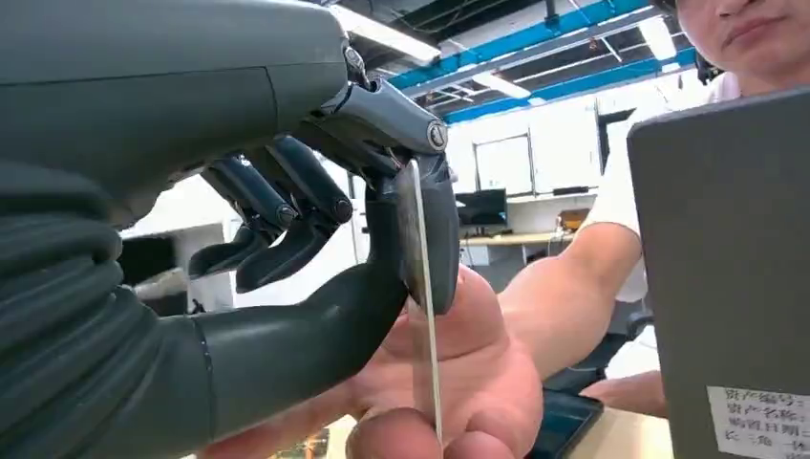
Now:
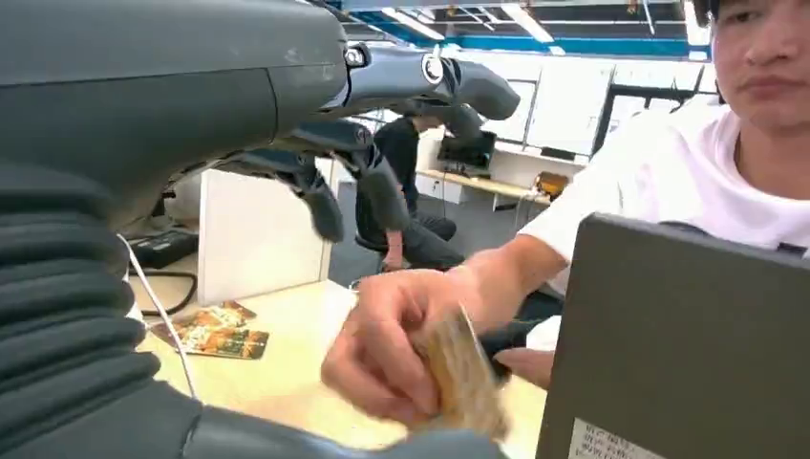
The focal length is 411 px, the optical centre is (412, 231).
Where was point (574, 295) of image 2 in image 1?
[650, 225]
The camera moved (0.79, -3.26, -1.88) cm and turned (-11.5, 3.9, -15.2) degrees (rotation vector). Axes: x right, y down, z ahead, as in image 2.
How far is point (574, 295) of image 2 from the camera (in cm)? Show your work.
Same point in image 1: (650, 225)
Lens distortion: small
With the camera's turn undone = (650, 225) rotated by (11.5, -3.9, 15.2) degrees = (620, 202)
Shift in y = 202 - 295 = -93 px
Pixels from centre = 202 - 231 = -29 px
Depth = (focal length · move down - pixels from centre · move ahead) / shift = (411 · (-3.26) - (-29) · (-1.88)) / (-93) = (-1339.86 - 54.52) / (-93) = -1394.38 / (-93) = 15.0 cm
